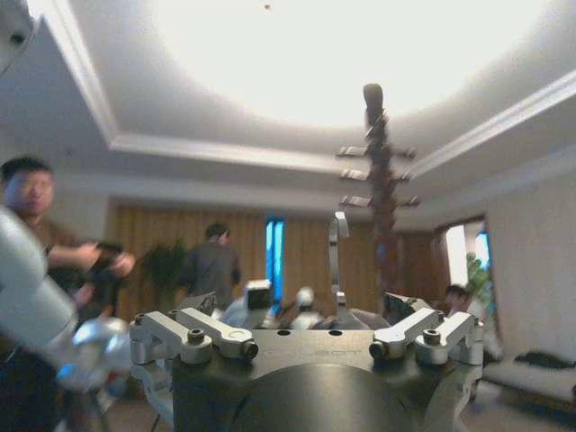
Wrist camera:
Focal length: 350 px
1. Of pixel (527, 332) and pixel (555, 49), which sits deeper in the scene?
pixel (527, 332)
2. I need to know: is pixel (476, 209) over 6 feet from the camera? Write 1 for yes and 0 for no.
1
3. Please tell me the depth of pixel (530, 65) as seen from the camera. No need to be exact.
8 feet
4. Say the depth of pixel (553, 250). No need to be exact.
12 feet
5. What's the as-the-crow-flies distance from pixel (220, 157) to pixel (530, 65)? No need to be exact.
9 feet
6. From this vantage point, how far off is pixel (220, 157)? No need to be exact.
12 feet
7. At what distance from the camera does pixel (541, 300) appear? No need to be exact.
12 feet
